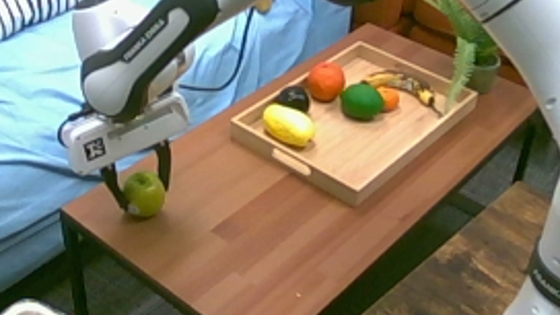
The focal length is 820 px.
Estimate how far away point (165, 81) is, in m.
1.101
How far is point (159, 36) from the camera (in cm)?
99.3
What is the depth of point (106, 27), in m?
1.139
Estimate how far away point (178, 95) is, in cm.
126.0
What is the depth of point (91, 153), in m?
1.226
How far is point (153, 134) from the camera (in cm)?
127.0
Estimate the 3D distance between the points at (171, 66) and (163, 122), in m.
0.185
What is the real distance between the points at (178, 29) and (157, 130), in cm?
32.2
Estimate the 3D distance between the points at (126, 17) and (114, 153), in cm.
22.6
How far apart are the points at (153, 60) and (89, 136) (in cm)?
25.1
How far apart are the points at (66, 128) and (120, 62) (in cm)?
21.8
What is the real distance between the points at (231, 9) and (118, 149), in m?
0.369
